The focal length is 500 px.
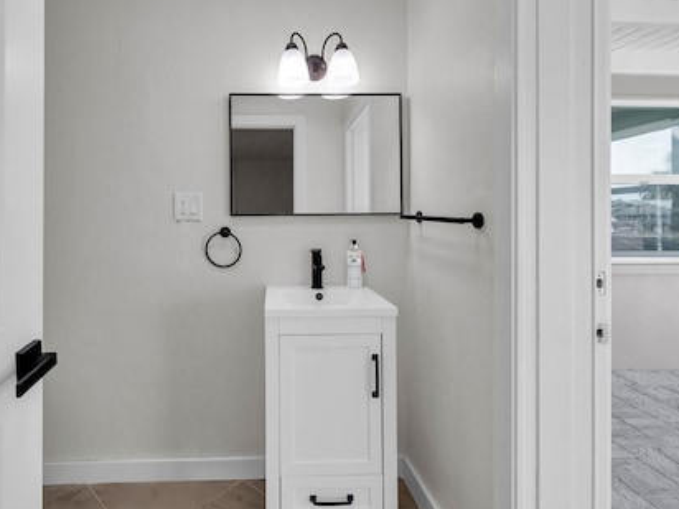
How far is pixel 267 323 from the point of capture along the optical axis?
163 centimetres

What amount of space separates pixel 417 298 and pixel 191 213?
103cm

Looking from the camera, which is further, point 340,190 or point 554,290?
point 340,190

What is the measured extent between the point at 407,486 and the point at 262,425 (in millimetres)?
673

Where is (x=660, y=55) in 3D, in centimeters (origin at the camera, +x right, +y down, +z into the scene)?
(236, -149, 395)

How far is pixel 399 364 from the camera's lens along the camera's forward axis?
2.32 m

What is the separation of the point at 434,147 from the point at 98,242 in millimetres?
1447

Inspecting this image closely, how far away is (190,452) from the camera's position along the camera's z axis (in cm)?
218

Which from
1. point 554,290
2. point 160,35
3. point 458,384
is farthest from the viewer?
point 160,35

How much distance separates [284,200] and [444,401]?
1024mm

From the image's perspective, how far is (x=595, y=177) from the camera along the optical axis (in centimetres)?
130

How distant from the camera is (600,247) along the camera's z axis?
4.34ft

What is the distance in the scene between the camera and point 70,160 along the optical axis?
6.54 ft

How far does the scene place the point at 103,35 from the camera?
2.00m

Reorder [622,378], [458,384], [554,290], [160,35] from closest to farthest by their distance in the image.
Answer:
[554,290] → [458,384] → [160,35] → [622,378]

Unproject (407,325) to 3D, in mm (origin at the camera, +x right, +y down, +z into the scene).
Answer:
(292, 312, 2285)

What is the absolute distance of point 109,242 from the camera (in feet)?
6.73

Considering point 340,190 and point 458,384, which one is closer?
point 458,384

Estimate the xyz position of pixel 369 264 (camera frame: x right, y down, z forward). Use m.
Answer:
(0.13, 0.04, 2.27)

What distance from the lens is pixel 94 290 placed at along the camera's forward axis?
2.05 m

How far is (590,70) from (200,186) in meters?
1.48

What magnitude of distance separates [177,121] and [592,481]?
1.90 m

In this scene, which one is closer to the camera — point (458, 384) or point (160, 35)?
point (458, 384)
